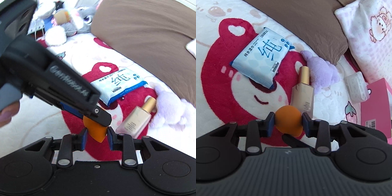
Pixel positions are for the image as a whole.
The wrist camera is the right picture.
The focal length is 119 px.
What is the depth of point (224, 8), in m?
0.208
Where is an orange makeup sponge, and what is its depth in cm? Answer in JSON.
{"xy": [288, 116], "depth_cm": 13.6}
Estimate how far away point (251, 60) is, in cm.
19.0
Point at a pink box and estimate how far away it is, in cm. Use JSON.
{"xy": [380, 110], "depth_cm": 27.5}
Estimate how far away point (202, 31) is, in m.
0.168
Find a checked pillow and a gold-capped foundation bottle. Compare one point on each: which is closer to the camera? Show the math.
Checked pillow: at (378, 37), depth ≈ 26.9 cm
Gold-capped foundation bottle: at (303, 91), depth ≈ 21.7 cm
Depths: 21.7 < 26.9
Closer: gold-capped foundation bottle
